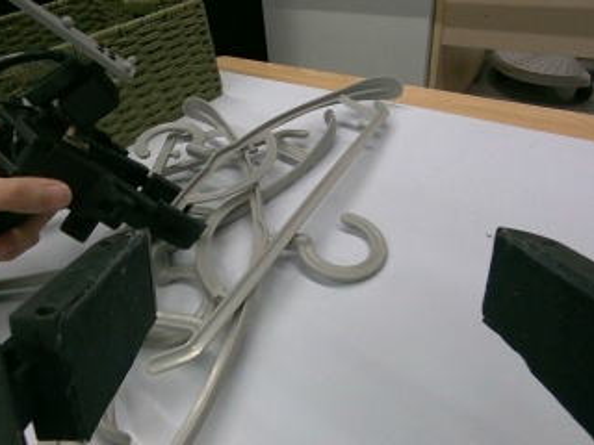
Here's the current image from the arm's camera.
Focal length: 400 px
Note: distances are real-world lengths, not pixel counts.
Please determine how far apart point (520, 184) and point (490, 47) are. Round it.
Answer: 1.21 meters
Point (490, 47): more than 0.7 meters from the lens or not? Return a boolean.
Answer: True
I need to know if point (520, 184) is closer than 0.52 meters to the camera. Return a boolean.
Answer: True
